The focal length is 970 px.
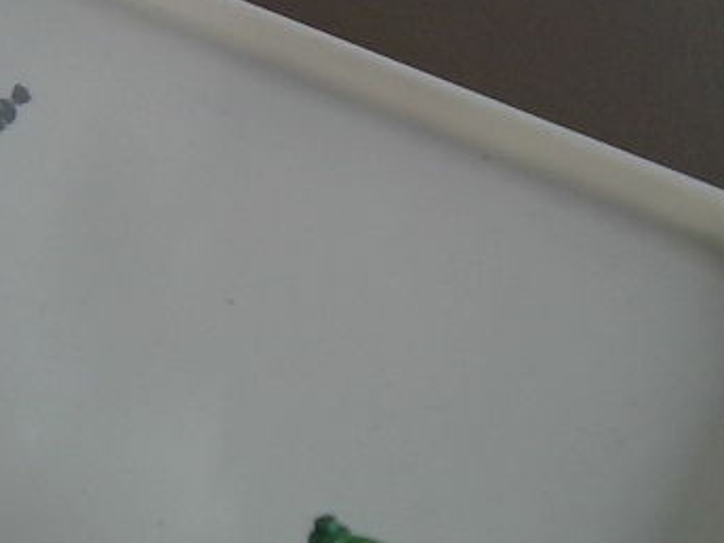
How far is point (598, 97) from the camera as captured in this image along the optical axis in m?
0.222

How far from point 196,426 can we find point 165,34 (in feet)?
0.306

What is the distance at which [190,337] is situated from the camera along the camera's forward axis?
0.225 metres

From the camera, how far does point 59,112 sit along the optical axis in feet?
0.757

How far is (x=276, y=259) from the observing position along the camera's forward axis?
22.4 centimetres

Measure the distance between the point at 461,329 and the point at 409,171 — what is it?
0.123 ft

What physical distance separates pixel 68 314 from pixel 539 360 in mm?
109

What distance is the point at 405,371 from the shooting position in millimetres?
221

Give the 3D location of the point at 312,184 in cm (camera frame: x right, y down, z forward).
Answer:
(-1.1, -2.0, 22.5)

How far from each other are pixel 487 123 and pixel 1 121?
4.63 inches

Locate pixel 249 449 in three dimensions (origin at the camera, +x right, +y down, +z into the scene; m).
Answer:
(-0.026, 0.040, 0.222)

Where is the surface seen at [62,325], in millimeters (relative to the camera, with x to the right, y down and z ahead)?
(-71, 13, 227)

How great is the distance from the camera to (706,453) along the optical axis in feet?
0.703

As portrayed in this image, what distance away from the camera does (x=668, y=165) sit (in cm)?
22.0

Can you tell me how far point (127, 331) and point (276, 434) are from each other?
1.67 inches

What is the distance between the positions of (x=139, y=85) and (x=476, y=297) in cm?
9.4

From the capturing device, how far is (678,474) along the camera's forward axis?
0.215 m

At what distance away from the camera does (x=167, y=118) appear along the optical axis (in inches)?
9.00
